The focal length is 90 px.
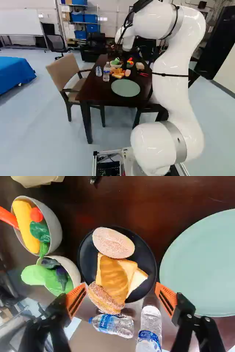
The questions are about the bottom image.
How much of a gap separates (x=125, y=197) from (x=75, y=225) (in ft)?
0.552

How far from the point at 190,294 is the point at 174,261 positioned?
0.343 feet

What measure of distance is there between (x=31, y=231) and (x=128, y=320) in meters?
0.426

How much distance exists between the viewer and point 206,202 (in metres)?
0.162

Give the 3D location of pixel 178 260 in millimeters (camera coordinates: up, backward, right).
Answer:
(16, -210, 137)

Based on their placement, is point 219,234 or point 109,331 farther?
point 109,331

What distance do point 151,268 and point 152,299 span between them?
0.115 metres

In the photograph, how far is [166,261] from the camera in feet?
0.701

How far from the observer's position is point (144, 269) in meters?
0.248

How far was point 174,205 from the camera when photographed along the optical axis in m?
0.180

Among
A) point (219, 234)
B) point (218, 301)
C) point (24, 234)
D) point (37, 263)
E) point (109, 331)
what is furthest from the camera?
point (109, 331)

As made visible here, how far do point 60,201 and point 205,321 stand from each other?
1.331 feet

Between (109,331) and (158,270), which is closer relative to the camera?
(158,270)

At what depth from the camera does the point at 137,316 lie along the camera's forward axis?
0.338 metres

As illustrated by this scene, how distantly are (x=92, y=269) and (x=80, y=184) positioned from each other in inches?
9.29

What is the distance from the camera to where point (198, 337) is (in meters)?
0.101

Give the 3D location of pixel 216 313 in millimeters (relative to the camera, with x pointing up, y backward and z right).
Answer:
(-122, -220, 252)

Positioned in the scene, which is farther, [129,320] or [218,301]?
[129,320]

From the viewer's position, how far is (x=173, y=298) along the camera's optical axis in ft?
0.429

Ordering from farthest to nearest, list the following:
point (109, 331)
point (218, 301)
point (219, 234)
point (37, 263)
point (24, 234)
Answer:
point (109, 331) → point (37, 263) → point (24, 234) → point (218, 301) → point (219, 234)

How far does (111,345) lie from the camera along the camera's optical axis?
559 millimetres

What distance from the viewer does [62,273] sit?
0.255 meters

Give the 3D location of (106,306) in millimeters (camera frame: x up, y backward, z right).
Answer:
(-121, -268, -44)
